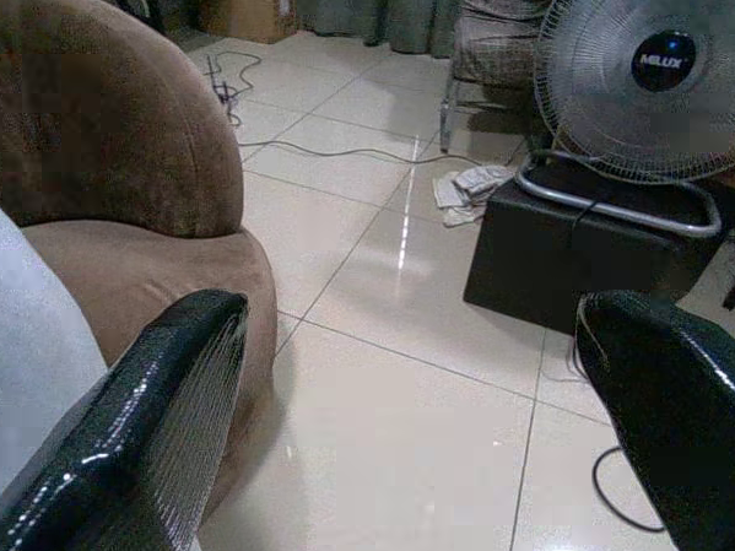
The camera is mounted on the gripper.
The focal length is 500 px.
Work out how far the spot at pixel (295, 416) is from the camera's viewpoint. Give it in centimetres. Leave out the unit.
96.5

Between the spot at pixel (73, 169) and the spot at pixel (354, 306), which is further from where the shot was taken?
spot at pixel (354, 306)

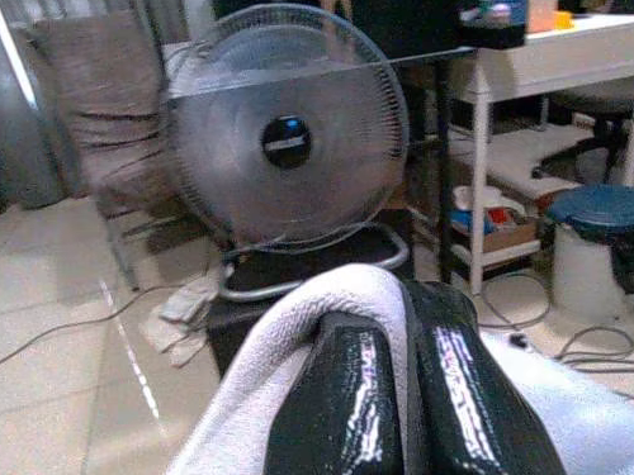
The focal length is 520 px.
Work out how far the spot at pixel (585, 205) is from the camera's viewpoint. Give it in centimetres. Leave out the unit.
119.3

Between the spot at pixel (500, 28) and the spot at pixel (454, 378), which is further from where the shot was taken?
spot at pixel (500, 28)

